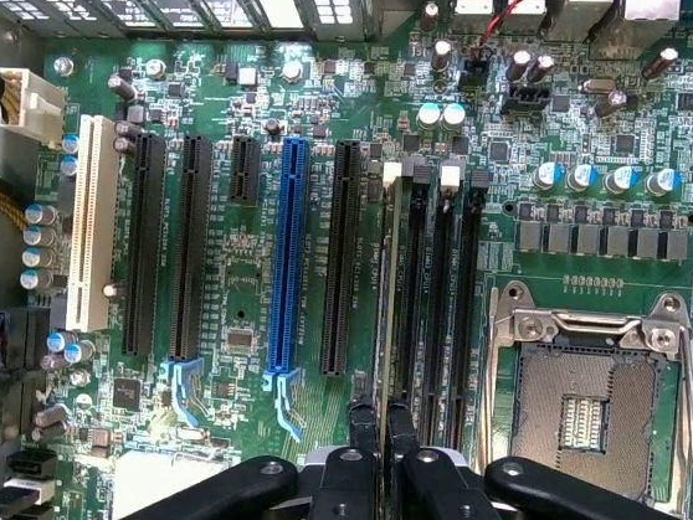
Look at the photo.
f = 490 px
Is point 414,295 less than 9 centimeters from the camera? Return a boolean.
false
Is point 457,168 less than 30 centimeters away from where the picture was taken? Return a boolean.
true
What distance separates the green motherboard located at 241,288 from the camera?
Maybe 19.9 centimeters.
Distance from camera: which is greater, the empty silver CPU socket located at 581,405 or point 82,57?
Point 82,57 is the more distant one.
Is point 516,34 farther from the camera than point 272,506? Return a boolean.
true
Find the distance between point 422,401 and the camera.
Around 18.6 centimeters.
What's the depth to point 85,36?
20.8 centimeters, roughly.
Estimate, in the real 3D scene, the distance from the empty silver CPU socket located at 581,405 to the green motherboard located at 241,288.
They're about 13.9 centimeters apart.
